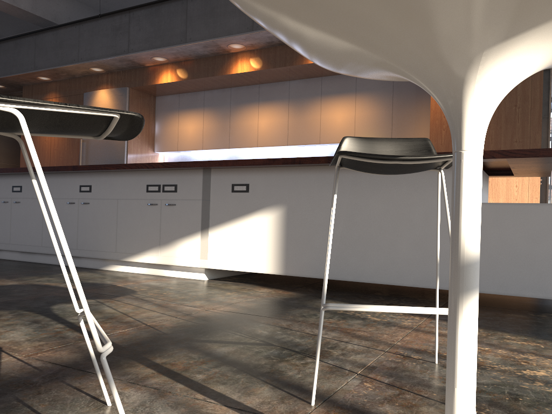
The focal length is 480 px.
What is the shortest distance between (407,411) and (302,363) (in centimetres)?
50

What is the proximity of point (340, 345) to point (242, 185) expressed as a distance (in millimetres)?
1993

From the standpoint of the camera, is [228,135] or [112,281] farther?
[228,135]

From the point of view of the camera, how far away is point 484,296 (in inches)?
138

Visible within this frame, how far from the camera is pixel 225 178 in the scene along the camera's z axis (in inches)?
149

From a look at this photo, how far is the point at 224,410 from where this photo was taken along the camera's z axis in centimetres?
128

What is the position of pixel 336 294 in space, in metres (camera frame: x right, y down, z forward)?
(0.28, 0.55, 3.38)

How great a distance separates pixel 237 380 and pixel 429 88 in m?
1.09

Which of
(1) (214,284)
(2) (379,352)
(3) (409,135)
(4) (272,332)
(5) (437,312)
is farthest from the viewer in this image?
(3) (409,135)

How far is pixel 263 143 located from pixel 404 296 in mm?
3925

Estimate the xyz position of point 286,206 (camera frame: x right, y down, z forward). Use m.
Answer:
(-0.07, -0.08, 3.54)

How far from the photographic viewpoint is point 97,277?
3908 mm

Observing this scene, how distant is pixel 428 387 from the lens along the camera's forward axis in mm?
1511

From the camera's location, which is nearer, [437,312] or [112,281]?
[437,312]

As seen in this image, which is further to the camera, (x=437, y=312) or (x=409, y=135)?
(x=409, y=135)

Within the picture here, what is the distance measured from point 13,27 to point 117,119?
9.97 meters

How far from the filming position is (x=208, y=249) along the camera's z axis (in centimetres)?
385

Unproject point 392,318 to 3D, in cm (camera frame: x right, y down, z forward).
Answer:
(52, 55, 258)

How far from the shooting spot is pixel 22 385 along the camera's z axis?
1.42 m

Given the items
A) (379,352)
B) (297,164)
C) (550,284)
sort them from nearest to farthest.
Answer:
(379,352)
(550,284)
(297,164)

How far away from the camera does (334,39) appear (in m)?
0.87

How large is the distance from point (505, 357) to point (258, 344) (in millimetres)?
987

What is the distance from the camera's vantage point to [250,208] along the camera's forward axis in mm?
3676
